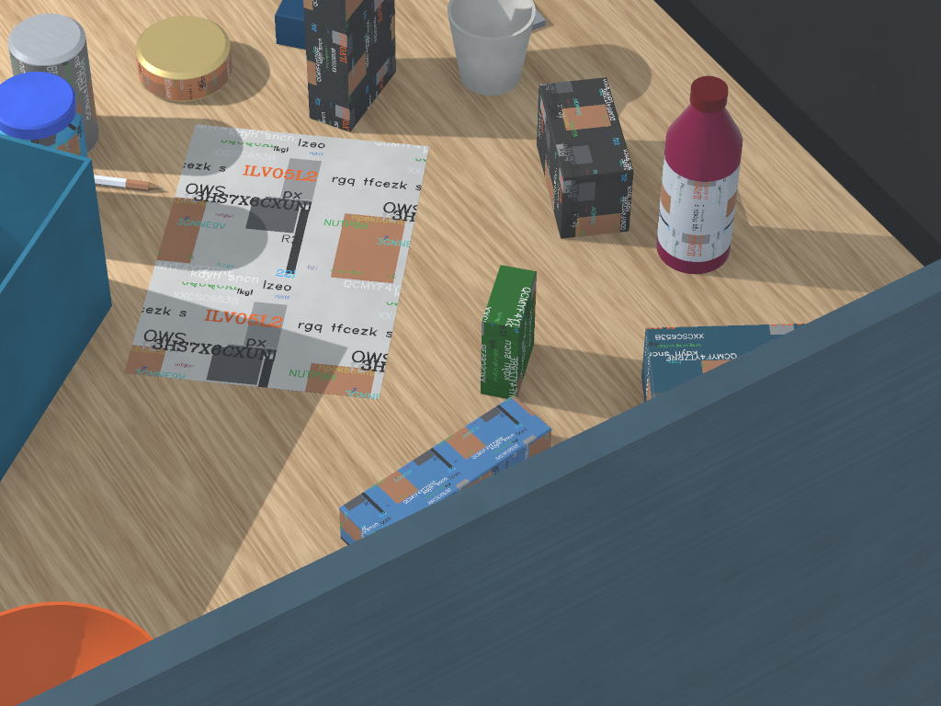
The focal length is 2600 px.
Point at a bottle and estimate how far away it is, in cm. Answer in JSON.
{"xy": [699, 182], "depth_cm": 211.5}
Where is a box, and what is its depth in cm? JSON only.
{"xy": [584, 157], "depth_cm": 218.3}
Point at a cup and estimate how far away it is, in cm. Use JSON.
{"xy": [491, 41], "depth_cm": 227.8}
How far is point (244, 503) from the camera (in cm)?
202.9
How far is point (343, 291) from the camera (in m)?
2.18
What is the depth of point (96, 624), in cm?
189.8
